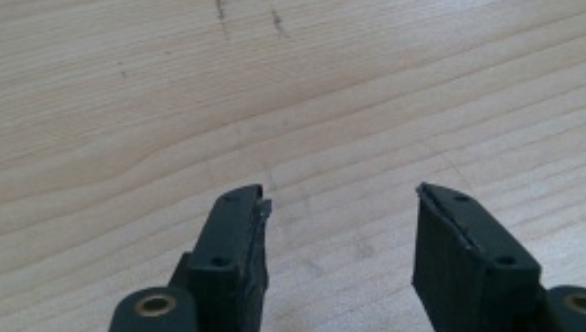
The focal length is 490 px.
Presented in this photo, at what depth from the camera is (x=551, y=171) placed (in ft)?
0.51

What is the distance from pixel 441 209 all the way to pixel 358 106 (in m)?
0.09

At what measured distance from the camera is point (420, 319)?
13.5 centimetres

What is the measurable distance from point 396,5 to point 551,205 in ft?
0.32

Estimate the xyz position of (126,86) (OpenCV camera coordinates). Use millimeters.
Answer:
(-63, -30, 187)

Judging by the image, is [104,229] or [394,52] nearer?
[104,229]

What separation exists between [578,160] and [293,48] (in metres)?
0.11

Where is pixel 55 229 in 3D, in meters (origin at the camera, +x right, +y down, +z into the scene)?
(-0.078, 0.021, 0.158)

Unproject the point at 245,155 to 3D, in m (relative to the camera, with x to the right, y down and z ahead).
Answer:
(-0.016, -0.003, 0.167)

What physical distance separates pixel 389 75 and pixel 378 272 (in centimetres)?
7.6

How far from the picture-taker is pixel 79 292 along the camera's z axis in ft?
0.48

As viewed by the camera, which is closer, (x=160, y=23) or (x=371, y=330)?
(x=371, y=330)

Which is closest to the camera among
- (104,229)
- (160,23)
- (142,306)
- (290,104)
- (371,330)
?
(142,306)

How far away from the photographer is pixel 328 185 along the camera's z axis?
0.523 feet

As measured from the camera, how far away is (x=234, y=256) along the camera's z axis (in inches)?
2.94

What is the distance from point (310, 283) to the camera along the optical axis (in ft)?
0.47

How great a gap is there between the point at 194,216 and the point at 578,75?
14.4 cm

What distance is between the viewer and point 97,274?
149mm

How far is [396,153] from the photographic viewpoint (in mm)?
164

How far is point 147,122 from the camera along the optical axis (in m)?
0.18

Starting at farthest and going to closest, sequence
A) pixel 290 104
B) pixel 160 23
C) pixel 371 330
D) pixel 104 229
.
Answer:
1. pixel 160 23
2. pixel 290 104
3. pixel 104 229
4. pixel 371 330
